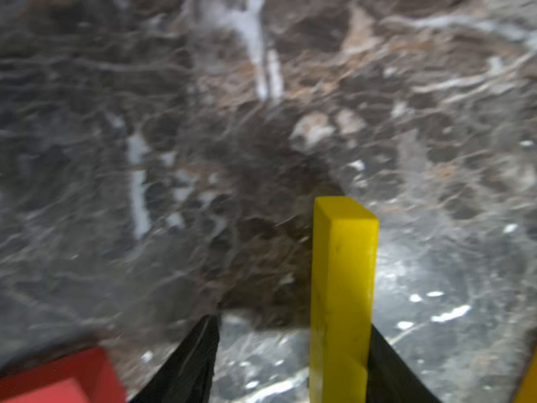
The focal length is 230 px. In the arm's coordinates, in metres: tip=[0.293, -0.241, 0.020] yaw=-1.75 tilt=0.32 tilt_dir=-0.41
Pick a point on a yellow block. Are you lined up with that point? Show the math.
Yellow block: pixel (346, 225)
Going straight down, the gripper lands at: (279, 319)
Gap right in the image ≈ 0.017 m
Gap up in the image ≈ 0.048 m
Image right, in the arm's axes = (cos(yaw), sin(yaw)) = (cos(-1.75), sin(-1.75)) = (-0.178, -0.984)
Image up, in the arm's axes = (-sin(yaw), cos(yaw)) = (0.984, -0.178)
Move = gap right × image right + gap up × image up = 0.017 × (-0.178, -0.984) + 0.048 × (0.984, -0.178) = (0.044, -0.025) m
Target = tip + move = (0.293, -0.241) + (0.044, -0.025) = (0.337, -0.266) m
Length of the move = √(0.044² + (-0.025)²) = 0.051 m
Lined up (within 0.02 m)? 0.051 ≥ 0.02, so no
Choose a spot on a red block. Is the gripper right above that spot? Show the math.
Red block: pixel (78, 378)
Going straight down, the gripper lands at: (279, 319)
Gap right in the image ≈ -0.078 m
Gap up in the image ≈ -0.013 m
Image right, in the arm's axes = (cos(yaw), sin(yaw)) = (cos(-1.75), sin(-1.75)) = (-0.178, -0.984)
Image up, in the arm's axes = (-sin(yaw), cos(yaw)) = (0.984, -0.178)
Move = gap right × image right + gap up × image up = -0.078 × (-0.178, -0.984) + (-0.013) × (0.984, -0.178) = (0.001, 0.079) m
Target = tip + move = (0.293, -0.241) + (0.001, 0.079) = (0.294, -0.162) m
Length of the move = √(0.001² + 0.079²) = 0.079 m
Lined up (within 0.02 m)? 0.079 ≥ 0.02, so no
